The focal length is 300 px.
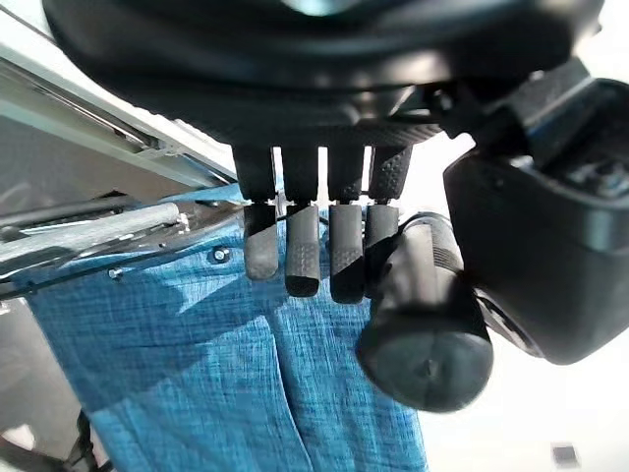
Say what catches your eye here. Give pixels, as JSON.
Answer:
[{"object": "black grip", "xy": [422, 324]}]

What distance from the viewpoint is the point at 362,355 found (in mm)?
76

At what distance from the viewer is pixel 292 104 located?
57 millimetres

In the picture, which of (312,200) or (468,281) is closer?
(468,281)

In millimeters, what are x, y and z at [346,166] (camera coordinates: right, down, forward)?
(7, -33, 121)

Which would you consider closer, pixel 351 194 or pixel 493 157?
pixel 493 157

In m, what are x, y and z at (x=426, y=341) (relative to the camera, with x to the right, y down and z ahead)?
(0.022, 0.022, 0.069)

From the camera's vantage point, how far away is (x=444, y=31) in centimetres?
4.2

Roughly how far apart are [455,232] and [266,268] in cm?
8.1

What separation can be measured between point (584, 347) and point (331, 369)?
24.9cm

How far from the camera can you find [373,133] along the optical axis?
8.1cm

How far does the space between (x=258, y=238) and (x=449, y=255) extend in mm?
78

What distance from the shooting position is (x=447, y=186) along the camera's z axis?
0.07 meters

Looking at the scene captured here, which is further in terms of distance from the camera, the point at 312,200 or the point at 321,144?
the point at 312,200

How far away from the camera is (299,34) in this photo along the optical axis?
0.138 feet

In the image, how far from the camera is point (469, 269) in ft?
0.26

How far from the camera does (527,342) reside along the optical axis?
7.5cm

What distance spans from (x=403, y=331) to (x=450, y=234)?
0.06 m
